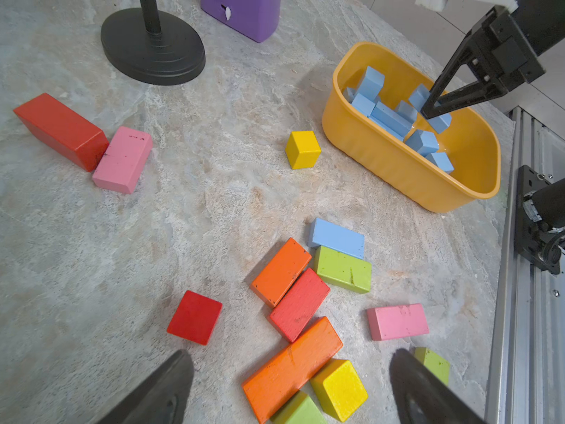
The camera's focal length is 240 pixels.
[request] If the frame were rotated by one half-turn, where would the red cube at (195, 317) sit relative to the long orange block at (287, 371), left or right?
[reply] Right.
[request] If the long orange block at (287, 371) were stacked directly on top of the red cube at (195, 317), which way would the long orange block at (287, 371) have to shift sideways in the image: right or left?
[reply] Left.
